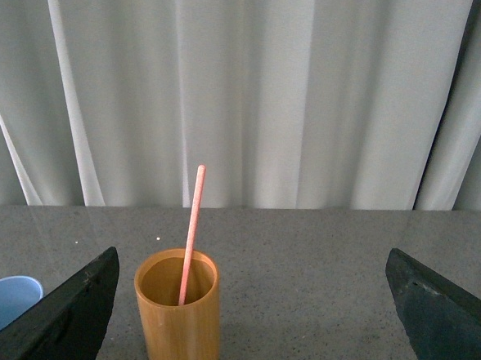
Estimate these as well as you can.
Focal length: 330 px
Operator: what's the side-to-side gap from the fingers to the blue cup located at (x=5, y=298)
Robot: left by 236 mm
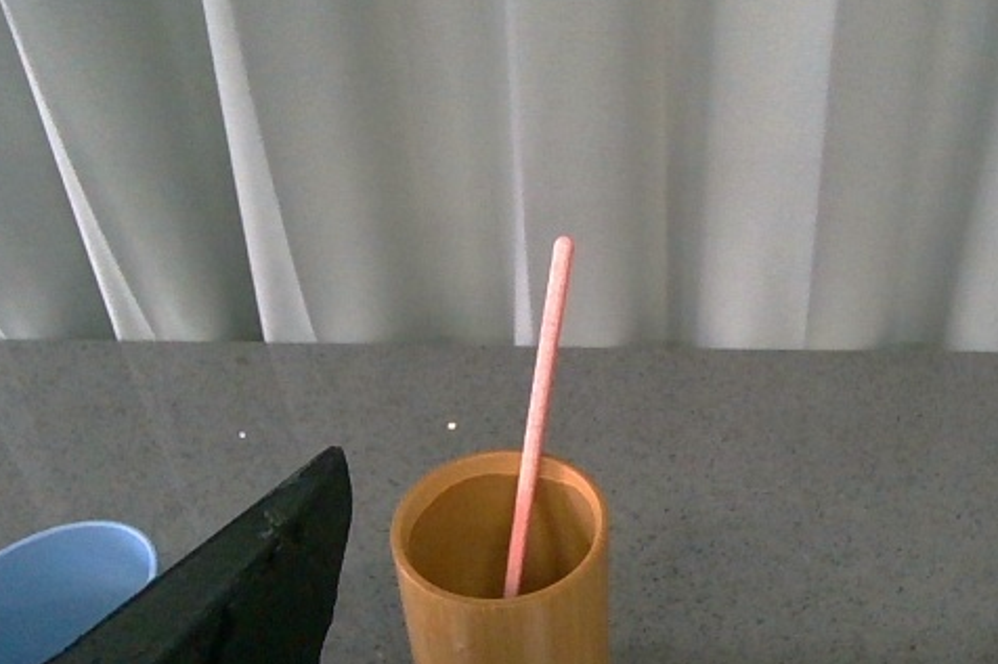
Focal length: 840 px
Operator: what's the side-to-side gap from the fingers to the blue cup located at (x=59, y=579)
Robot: left by 236 mm
